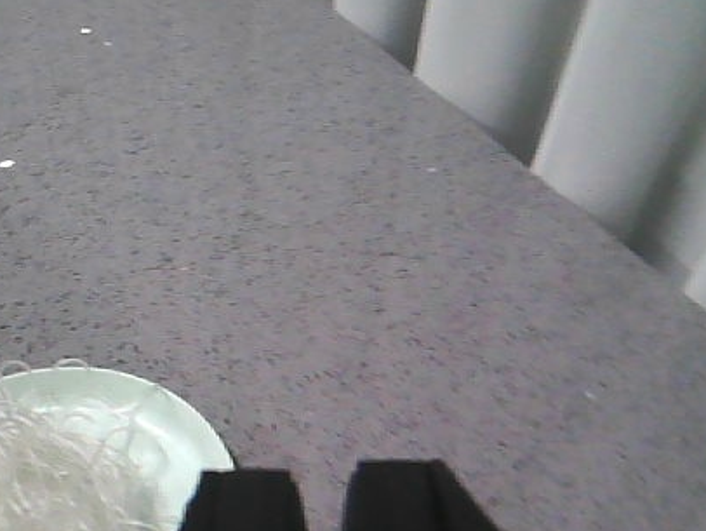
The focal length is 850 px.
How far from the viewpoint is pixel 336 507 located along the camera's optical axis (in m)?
0.412

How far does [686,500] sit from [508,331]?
0.414 feet

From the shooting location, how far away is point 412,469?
4.28 inches

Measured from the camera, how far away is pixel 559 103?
0.558 metres

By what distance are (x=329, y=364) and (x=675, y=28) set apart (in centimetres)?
26.1

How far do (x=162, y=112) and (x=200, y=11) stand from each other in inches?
5.50

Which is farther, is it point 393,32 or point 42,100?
point 393,32

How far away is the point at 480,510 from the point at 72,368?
0.369 metres

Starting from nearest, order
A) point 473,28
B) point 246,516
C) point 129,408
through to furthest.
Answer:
1. point 246,516
2. point 129,408
3. point 473,28

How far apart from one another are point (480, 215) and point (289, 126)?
154 mm

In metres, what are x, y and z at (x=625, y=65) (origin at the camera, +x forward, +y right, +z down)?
(0.509, 0.156, -0.114)

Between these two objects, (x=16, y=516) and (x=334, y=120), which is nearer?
(x=16, y=516)

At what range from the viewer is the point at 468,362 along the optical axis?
0.478 meters

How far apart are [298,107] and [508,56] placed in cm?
15.3

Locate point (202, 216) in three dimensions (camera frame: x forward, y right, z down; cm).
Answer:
(54.6, -9.7, -3.1)

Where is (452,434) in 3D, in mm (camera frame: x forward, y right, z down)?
(446, 52, 88)

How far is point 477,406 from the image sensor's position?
45.9 centimetres

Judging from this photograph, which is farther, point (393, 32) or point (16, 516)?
point (393, 32)

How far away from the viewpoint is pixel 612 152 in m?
0.548

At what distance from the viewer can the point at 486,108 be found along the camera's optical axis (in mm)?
641

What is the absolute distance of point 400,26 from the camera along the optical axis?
70.9 cm

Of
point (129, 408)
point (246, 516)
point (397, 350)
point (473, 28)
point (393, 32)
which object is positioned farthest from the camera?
point (393, 32)

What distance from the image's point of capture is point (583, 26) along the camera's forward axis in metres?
0.520
